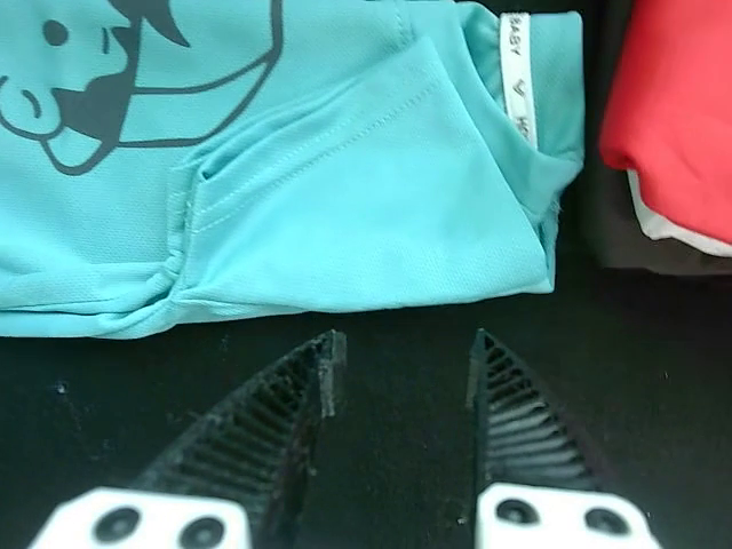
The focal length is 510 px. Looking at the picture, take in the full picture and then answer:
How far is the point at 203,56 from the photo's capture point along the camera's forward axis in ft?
0.665

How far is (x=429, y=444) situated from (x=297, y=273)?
97 mm

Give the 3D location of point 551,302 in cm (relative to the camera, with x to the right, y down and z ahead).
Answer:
(7.6, 1.2, 22.2)

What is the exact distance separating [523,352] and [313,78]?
14.4 cm

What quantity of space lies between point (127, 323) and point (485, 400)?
15.5cm

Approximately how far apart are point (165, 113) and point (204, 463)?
0.534 feet

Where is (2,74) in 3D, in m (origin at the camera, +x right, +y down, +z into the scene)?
(-0.149, -0.080, 0.204)

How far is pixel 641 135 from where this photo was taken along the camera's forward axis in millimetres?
154

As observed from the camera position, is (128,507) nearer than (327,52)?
Yes

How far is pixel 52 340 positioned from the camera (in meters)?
0.222

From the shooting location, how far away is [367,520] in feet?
0.756

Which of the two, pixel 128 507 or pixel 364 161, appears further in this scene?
pixel 364 161

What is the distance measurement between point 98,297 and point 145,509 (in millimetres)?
154

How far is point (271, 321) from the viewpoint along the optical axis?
0.730ft

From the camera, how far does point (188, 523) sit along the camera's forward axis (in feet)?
0.235

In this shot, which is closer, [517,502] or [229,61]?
[517,502]

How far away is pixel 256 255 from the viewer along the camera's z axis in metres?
0.199

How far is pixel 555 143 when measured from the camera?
0.207 metres

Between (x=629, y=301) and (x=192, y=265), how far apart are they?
182 millimetres

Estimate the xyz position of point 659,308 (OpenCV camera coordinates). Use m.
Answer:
(0.122, 0.014, 0.222)

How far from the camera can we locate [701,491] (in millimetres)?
230
